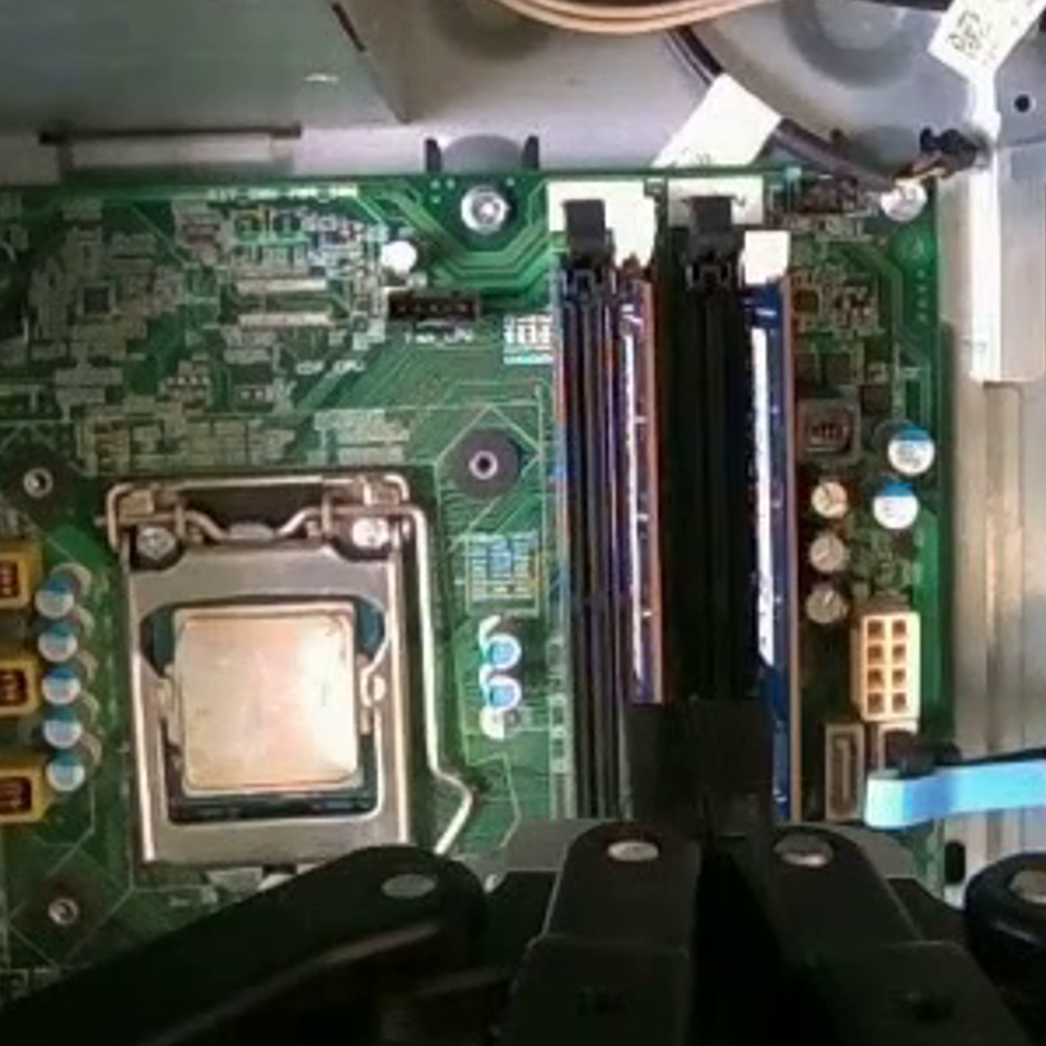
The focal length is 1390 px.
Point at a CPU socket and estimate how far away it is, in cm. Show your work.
Location: (278, 592)
Edges: (130, 676), (406, 665)
Size in the image = √((406 - 130)² + (676 - 665)²) = 276 px
Real size ≈ 4.6 cm
Distance = focal length · real size / size in the image = 1390 · 4.6 / 276 = 23.2 cm
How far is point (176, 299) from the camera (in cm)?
23.2
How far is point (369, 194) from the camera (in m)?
0.234
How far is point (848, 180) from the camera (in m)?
0.238
